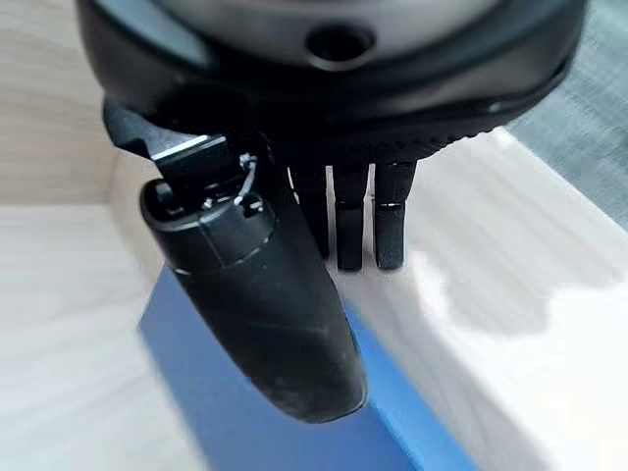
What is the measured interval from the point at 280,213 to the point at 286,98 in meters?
0.023

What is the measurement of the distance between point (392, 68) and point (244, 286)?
4.7 cm

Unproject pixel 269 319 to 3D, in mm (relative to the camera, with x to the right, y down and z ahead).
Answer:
(-10, 17, 67)

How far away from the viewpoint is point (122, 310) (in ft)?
0.973

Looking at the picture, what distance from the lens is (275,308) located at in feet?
0.217

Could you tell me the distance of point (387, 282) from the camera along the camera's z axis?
164 mm

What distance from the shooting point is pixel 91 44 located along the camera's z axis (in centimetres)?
4.4

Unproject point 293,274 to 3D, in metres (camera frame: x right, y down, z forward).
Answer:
(-0.004, 0.007, 0.066)

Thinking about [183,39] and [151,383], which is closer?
[183,39]

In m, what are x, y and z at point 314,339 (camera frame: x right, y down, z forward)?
(0.000, 0.023, 0.072)

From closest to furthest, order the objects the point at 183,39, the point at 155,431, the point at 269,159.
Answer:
the point at 183,39 < the point at 269,159 < the point at 155,431

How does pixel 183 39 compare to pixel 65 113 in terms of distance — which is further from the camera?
pixel 65 113

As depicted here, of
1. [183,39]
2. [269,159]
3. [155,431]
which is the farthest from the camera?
[155,431]

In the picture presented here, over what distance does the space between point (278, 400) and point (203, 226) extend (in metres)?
0.055

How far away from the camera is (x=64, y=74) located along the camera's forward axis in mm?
257

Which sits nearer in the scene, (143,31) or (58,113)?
(143,31)

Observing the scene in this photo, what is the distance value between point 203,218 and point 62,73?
1.040 ft

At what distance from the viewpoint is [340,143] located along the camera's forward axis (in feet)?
0.199

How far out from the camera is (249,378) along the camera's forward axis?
78 mm

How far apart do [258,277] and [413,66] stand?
46mm

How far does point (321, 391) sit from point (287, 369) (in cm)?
1.4

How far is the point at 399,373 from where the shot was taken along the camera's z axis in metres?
0.159

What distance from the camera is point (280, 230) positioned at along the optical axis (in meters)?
0.062
